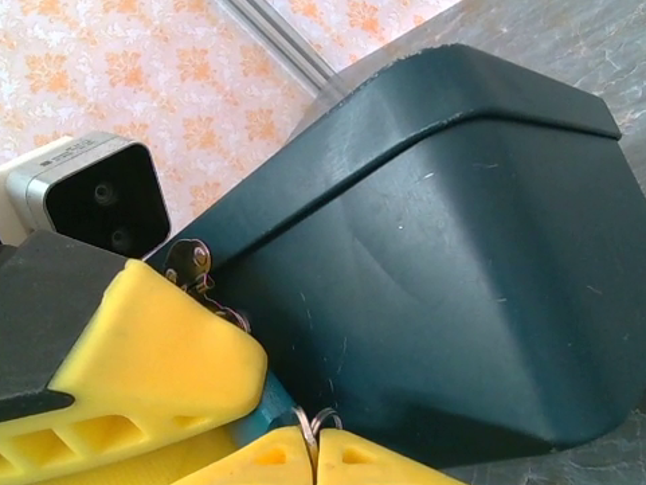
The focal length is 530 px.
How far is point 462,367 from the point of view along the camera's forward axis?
0.316 feet

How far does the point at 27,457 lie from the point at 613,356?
0.11 meters

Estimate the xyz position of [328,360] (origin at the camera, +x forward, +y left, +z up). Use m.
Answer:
(0.118, -0.001, -0.027)

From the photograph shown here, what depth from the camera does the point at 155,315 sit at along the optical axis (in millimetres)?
107

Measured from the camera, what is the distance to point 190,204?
2.377 feet

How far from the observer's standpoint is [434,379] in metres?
0.10

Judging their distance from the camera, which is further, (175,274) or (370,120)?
(175,274)

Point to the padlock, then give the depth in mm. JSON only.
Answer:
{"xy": [273, 406], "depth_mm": 108}

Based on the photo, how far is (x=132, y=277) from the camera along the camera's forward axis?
0.11 meters

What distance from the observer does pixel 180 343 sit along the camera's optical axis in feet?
0.34

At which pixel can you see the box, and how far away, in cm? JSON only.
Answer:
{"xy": [461, 250], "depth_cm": 9.4}

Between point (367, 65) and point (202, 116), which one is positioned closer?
point (367, 65)

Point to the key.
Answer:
(314, 426)

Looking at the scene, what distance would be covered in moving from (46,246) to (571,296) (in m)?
0.11

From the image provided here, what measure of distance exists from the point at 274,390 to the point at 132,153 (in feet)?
0.35

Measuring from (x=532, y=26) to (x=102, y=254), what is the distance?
14.76 inches

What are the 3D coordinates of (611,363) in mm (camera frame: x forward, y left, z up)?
(94, -52, -22)

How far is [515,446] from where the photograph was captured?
0.305ft

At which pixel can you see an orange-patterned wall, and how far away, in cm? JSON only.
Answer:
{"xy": [58, 49], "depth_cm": 64.9}

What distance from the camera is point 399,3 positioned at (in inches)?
24.73
